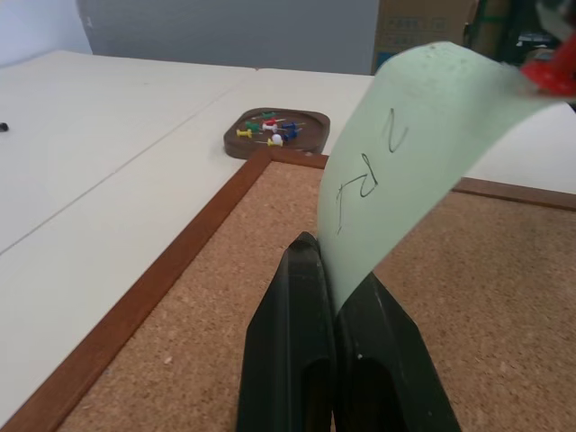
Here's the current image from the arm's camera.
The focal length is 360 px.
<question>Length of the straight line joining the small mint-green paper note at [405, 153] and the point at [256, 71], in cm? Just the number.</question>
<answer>50.6</answer>
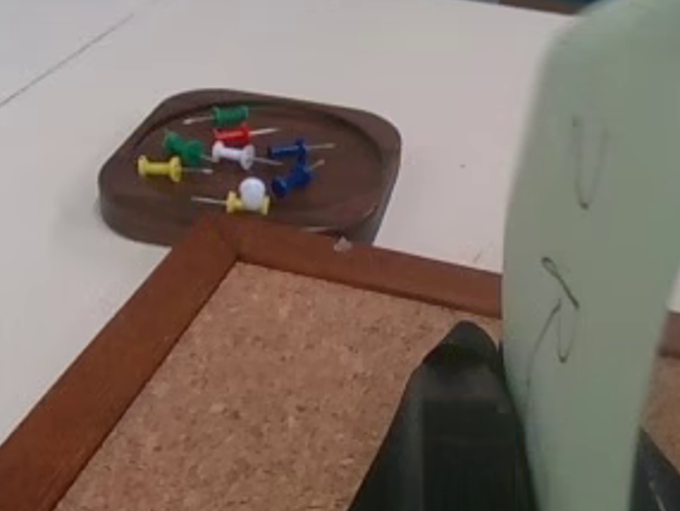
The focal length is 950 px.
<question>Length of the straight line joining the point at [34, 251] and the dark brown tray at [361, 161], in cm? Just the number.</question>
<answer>10.8</answer>
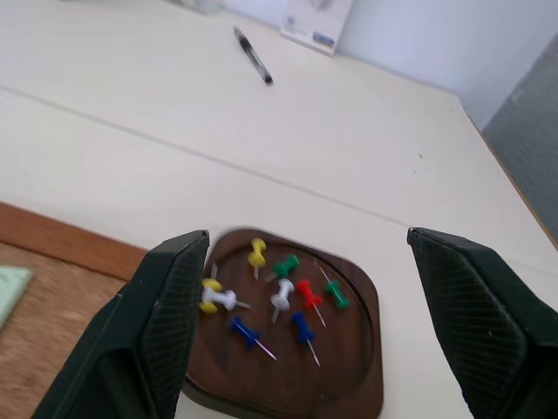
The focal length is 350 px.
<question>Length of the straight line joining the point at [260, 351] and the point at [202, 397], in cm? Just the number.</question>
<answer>3.2</answer>
